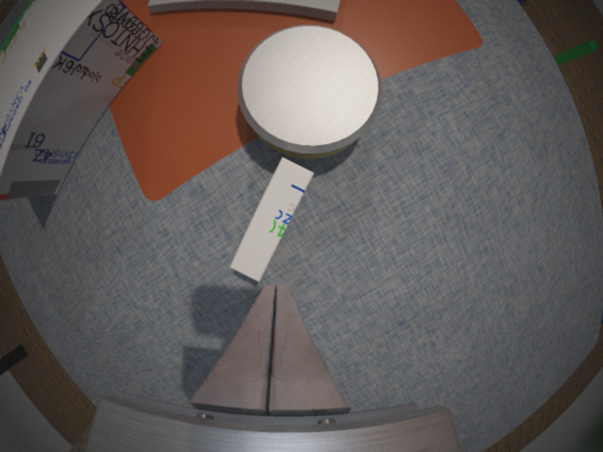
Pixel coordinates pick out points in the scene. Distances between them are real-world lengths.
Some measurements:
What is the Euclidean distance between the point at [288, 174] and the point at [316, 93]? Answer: 48 mm
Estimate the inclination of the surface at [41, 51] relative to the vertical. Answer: 90°
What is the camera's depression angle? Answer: 81°
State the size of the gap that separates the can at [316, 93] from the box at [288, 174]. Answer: 5 mm
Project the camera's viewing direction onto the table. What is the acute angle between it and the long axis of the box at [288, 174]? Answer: 28°
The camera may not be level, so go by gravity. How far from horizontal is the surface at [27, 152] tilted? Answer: 90°
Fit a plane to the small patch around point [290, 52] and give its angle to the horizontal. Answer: 0°
